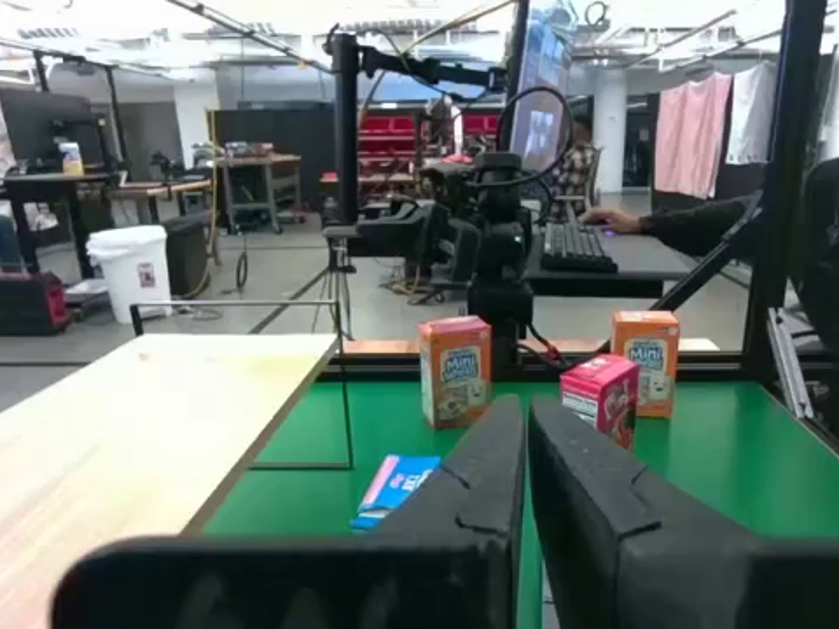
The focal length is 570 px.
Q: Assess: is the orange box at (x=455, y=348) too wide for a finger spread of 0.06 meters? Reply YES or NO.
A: YES
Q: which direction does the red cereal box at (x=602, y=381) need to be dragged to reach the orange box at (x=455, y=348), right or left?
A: left
